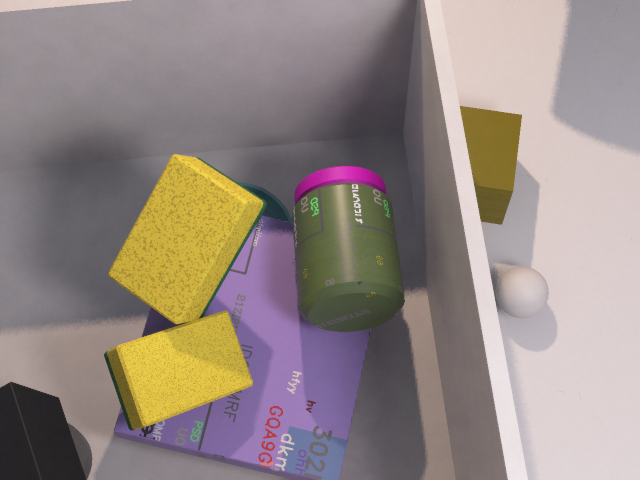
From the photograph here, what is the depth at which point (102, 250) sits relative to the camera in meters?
0.843

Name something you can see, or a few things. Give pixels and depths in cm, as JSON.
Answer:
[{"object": "sponge", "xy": [177, 369], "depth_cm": 68.3}, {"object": "block", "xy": [492, 158], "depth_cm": 80.4}]

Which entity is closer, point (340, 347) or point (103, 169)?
point (340, 347)

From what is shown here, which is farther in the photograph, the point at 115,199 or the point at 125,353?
the point at 115,199

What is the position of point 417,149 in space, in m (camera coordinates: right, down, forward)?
(0.080, -0.074, 0.794)

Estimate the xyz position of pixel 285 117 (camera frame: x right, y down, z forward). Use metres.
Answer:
(-0.030, -0.106, 0.842)

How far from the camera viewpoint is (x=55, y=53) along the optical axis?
0.731 metres

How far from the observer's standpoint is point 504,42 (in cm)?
92.9

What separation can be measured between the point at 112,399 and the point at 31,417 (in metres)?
0.100

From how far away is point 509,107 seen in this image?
35.35 inches

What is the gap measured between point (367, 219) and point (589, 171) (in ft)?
0.868

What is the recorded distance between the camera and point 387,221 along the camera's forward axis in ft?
2.370

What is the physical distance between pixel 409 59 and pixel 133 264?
27.7 centimetres

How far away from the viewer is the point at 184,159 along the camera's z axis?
0.677 metres

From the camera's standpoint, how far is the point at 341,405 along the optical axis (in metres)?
0.740

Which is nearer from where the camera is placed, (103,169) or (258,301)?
(258,301)

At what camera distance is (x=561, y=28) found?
0.934 meters

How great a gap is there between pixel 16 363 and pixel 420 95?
0.395 m
